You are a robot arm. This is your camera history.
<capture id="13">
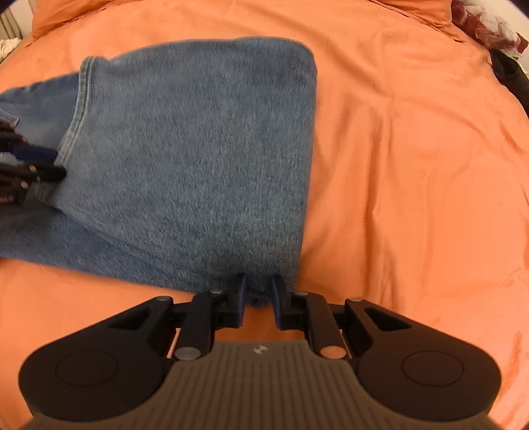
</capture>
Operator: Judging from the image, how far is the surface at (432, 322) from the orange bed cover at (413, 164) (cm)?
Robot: 14.9
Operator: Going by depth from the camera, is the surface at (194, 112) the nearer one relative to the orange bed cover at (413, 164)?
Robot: Yes
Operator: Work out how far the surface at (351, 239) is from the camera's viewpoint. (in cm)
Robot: 18.2
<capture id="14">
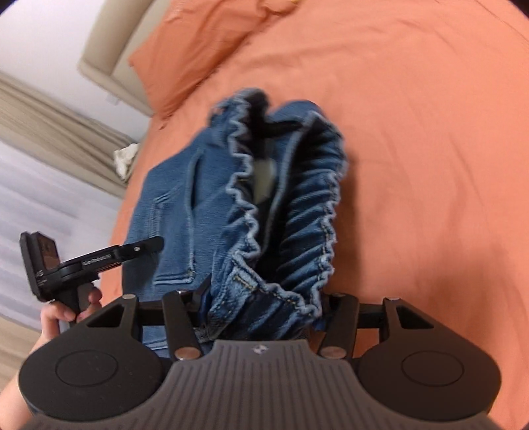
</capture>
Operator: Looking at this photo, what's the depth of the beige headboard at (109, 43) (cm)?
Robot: 76.5
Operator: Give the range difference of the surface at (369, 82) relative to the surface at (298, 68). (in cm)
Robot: -10.7
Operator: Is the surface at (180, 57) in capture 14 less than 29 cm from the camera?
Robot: No
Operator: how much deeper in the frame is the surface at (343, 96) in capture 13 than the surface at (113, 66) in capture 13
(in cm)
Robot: 6.1
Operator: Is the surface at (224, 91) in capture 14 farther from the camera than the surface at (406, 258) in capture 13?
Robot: Yes
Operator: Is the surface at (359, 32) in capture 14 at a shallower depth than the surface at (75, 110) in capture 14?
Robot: Yes
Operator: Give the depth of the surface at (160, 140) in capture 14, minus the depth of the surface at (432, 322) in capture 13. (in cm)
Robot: 63.8
